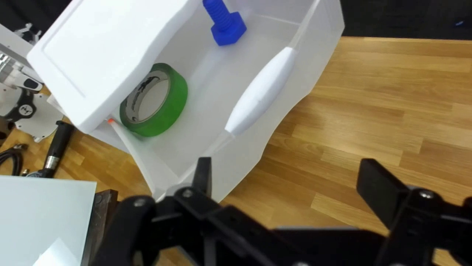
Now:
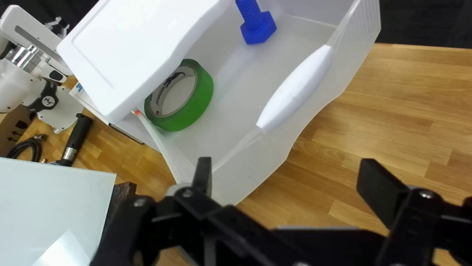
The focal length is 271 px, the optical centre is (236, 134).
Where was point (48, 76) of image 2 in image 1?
[22, 84]
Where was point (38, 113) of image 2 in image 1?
[16, 122]
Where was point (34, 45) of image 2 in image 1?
[5, 54]
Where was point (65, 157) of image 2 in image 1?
[47, 166]
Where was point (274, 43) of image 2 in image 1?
[245, 44]
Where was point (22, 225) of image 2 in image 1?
[0, 241]
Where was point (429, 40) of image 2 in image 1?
[405, 29]
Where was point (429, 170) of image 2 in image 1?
[402, 159]
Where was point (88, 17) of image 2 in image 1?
[58, 24]
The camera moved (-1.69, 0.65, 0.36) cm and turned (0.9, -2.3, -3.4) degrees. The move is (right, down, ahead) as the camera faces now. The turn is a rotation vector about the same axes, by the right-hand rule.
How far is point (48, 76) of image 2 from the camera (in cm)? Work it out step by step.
Match in image 1: (22, 84)
Lens distortion: small
With the camera's turn undone = (22, 84) rotated by (-0.9, 2.3, 3.4) degrees = (43, 78)
Shift in x = 43 − 48 = -5 px, too small to triangulate
Depth by eye ≈ 76.2 cm
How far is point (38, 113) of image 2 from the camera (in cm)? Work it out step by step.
Match in image 1: (16, 122)
Lens distortion: small
With the camera's turn undone = (16, 122) rotated by (-0.9, 2.3, 3.4) degrees = (35, 114)
Shift in x = 35 − 38 = -3 px, too small to triangulate
Depth by eye ≈ 102.0 cm
